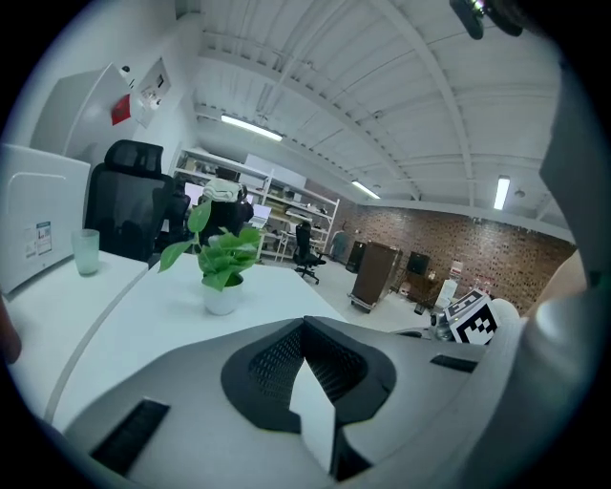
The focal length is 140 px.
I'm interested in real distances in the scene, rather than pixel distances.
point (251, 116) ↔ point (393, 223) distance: 472 centimeters
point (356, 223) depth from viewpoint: 532 centimeters
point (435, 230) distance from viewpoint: 301 centimeters
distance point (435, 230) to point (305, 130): 399 centimeters
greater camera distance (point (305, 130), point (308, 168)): point (308, 168)
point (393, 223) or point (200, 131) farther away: point (393, 223)
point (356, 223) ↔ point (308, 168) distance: 273 centimeters
